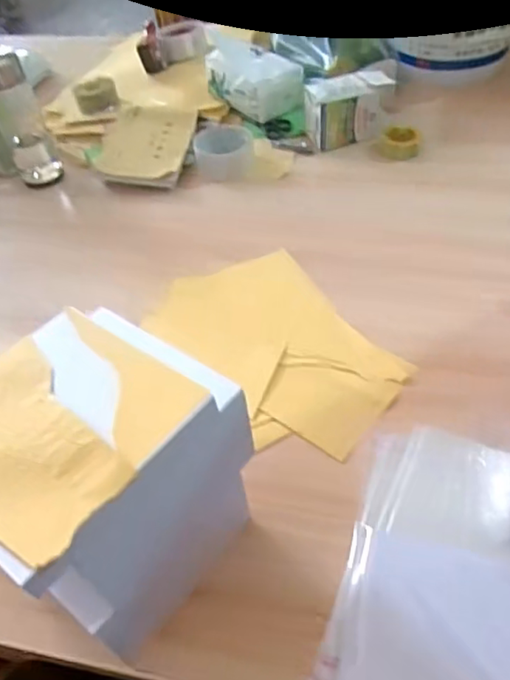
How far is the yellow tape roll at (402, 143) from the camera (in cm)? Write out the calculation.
Edge pixels: (379, 143), (420, 143)
Actual size ≈ 6.3 cm
Size in pixels = 420 - 379 = 41 px
Focal length ≈ 590 px
Distance = focal length × actual size / size in pixels = 590 × 6.3 / 41 = 90.7 cm
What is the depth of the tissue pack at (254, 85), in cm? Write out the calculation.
Edge pixels: (209, 85), (304, 85)
Actual size ≈ 16.3 cm
Size in pixels = 304 - 209 = 95 px
Distance = focal length × actual size / size in pixels = 590 × 16.3 / 95 = 101.2 cm
